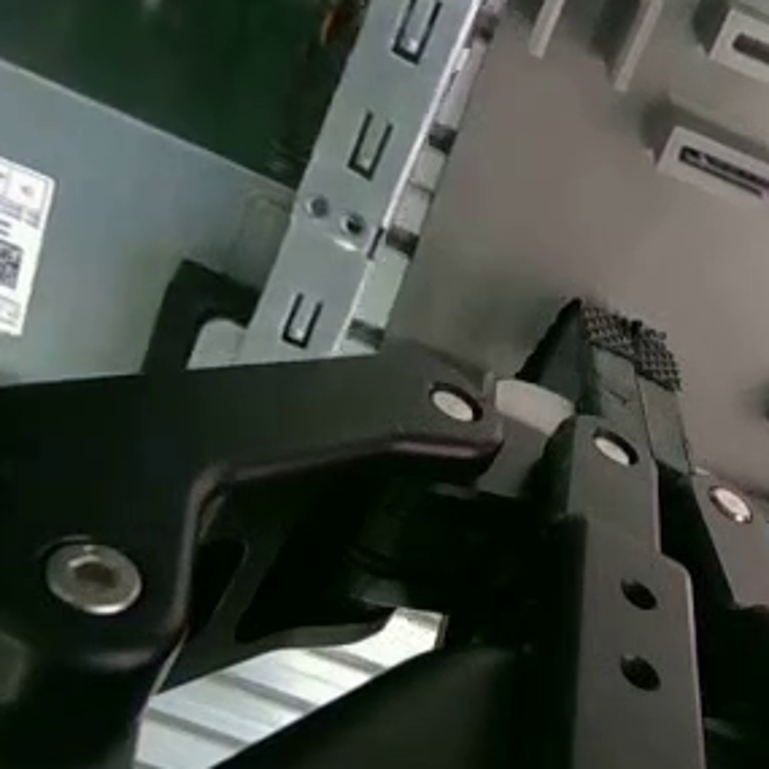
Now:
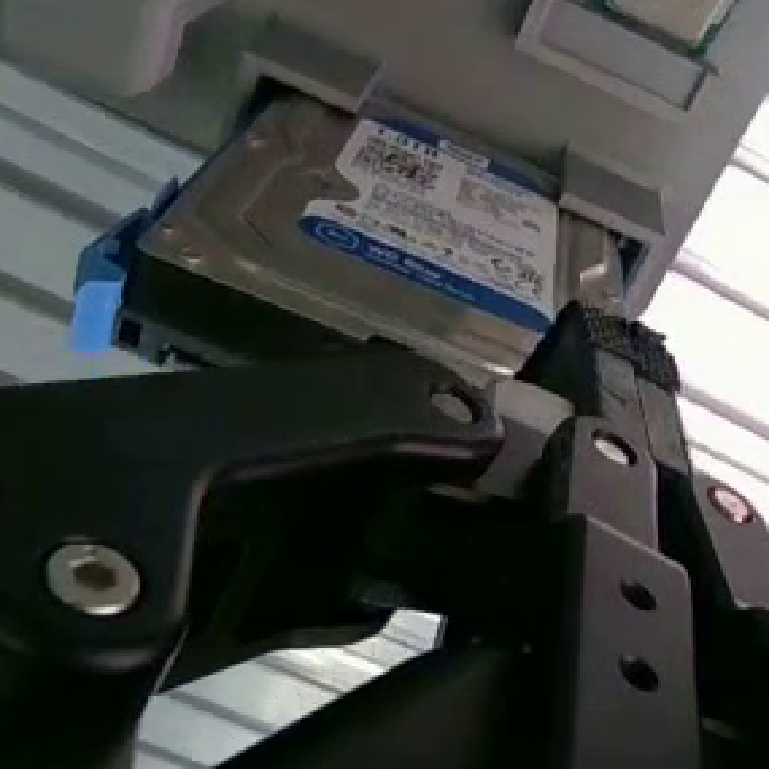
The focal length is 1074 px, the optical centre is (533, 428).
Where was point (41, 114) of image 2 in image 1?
hidden
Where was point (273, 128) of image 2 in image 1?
hidden
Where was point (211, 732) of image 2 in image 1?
out of view
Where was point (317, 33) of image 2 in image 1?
hidden
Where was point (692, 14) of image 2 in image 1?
out of view
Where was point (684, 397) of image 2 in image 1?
out of view
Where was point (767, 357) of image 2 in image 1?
out of view
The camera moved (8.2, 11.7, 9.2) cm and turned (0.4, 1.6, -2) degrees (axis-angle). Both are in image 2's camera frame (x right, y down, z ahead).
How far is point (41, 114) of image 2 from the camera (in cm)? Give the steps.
Match in image 1: hidden, so can't triangulate
Estimated depth ≈ 33.8 cm
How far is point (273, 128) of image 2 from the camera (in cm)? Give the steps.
Match in image 1: hidden, so can't triangulate
Estimated depth ≈ 26.4 cm
